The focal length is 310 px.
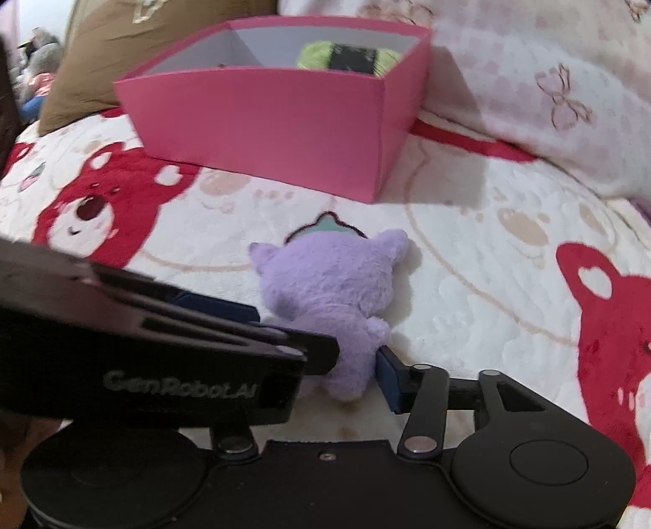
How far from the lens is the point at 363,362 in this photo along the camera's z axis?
0.454 feet

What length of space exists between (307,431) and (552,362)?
5.92 inches

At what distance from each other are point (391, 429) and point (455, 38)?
1.242 feet

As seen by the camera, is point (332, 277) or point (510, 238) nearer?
point (332, 277)

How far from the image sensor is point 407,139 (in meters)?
0.293

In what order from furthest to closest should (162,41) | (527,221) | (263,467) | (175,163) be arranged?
(162,41) > (175,163) > (527,221) > (263,467)

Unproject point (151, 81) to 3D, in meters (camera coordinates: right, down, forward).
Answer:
(-0.154, -0.166, 0.214)

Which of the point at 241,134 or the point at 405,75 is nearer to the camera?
the point at 405,75

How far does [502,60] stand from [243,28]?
1.073ft

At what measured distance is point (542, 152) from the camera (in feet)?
0.877

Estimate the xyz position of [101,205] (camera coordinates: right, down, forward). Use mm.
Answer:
(-239, -67, 269)

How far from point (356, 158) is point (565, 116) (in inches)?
9.53

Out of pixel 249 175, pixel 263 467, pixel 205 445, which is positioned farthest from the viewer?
pixel 249 175

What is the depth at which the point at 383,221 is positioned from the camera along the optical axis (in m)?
0.229

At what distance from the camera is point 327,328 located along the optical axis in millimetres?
145

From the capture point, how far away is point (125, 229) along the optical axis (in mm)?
246

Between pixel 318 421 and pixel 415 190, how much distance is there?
19.1cm

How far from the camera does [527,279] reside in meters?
0.187

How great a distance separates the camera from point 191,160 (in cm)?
29.1

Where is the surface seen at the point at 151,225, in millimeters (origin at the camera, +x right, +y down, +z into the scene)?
(-153, -36, 246)

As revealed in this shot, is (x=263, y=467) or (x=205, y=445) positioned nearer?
(x=263, y=467)

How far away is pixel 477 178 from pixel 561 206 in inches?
3.56

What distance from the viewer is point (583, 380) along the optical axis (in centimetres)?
13.7
